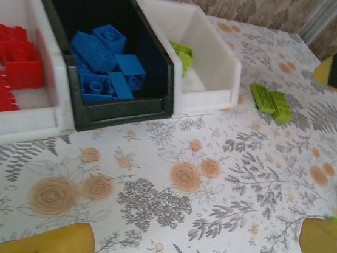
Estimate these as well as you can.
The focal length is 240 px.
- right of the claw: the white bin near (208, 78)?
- Yep.
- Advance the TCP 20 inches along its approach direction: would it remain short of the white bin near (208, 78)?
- Nope.
